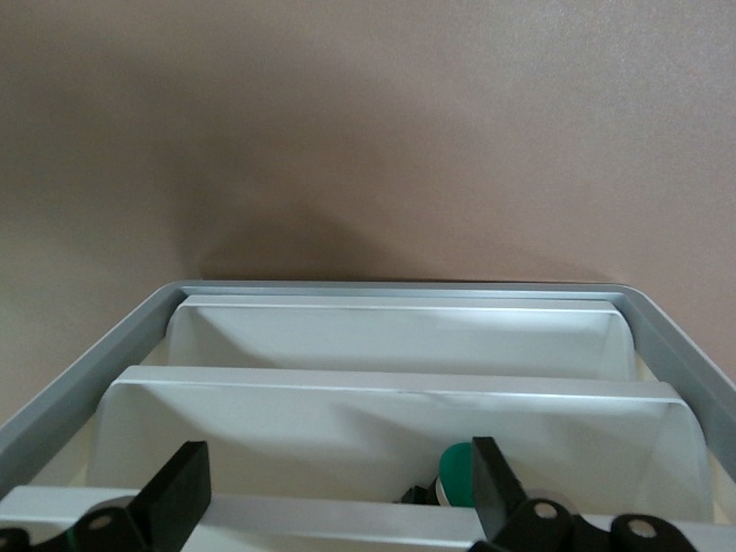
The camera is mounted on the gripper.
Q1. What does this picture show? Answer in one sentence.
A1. A close view of a plastic unit with a row of white compartments, with black gripper fingers reaching in from the bottom and a small rounded green item between them.

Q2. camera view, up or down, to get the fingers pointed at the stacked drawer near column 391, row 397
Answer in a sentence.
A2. To point straight at the stacked drawer near column 391, row 397, the robot's hand shifts in its camera picture up.

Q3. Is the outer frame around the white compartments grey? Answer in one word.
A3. Yes

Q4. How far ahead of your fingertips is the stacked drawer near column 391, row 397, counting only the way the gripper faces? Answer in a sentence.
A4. Along the tool axis, the stacked drawer near column 391, row 397 sits beyond the tool tip by 1.0 in.

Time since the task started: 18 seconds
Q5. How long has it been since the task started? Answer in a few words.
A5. 18 seconds

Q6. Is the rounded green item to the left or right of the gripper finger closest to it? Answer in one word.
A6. Left

